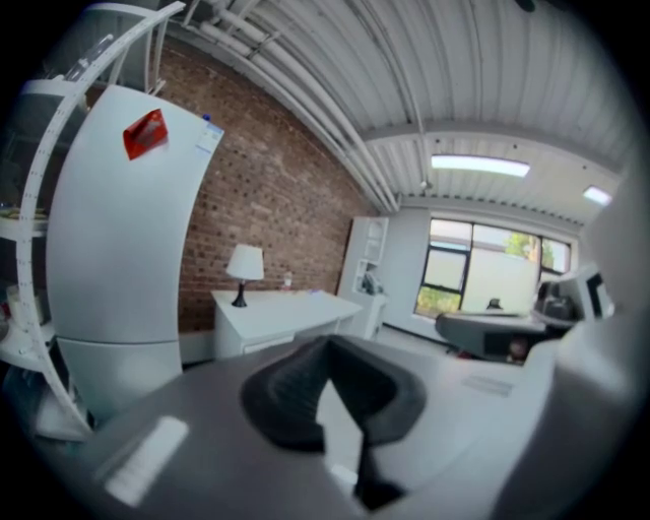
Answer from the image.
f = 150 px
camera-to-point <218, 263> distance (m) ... 1.02
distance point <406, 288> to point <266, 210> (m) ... 2.94
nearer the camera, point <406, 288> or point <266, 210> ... point <266, 210>
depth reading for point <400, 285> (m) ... 3.02
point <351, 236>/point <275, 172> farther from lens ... point <351, 236>
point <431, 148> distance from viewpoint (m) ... 1.58
